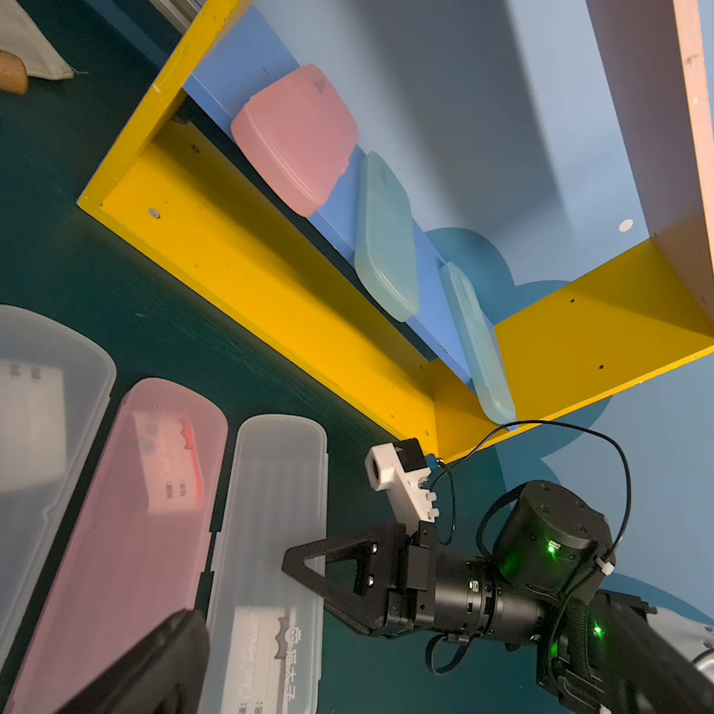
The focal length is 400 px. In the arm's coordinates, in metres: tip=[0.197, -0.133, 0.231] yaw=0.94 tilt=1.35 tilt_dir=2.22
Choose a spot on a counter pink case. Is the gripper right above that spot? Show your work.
Counter pink case: at (138, 495)
Going straight down, the gripper lands at: (49, 697)
Gap right in the picture ≈ -0.001 m
Gap up in the picture ≈ 0.100 m
Picture right, in the arm's axes = (cos(yaw), sin(yaw)) = (cos(0.94), sin(0.94)) = (0.590, 0.808)
Picture up, in the arm's axes = (-sin(yaw), cos(yaw)) = (-0.808, 0.590)
Move = gap right × picture right + gap up × picture up = -0.001 × (0.590, 0.808) + 0.100 × (-0.808, 0.590) = (-0.081, 0.058) m
Target = tip + move = (0.197, -0.133) + (-0.081, 0.058) = (0.116, -0.075) m
Length of the move = √((-0.081)² + 0.058²) = 0.100 m
Lined up (within 0.02 m)? 0.100 ≥ 0.02, so no
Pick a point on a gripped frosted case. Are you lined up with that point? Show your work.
Gripped frosted case: at (275, 488)
Going straight down, the gripper lands at: (49, 697)
Gap right in the picture ≈ 0.096 m
Gap up in the picture ≈ 0.147 m
Picture right, in the arm's axes = (cos(yaw), sin(yaw)) = (cos(0.94), sin(0.94)) = (0.590, 0.808)
Picture up, in the arm's axes = (-sin(yaw), cos(yaw)) = (-0.808, 0.590)
Move = gap right × picture right + gap up × picture up = 0.096 × (0.590, 0.808) + 0.147 × (-0.808, 0.590) = (-0.062, 0.164) m
Target = tip + move = (0.197, -0.133) + (-0.062, 0.164) = (0.135, 0.031) m
Length of the move = √((-0.062)² + 0.164²) = 0.175 m
Lined up (within 0.02 m)? 0.175 ≥ 0.02, so no
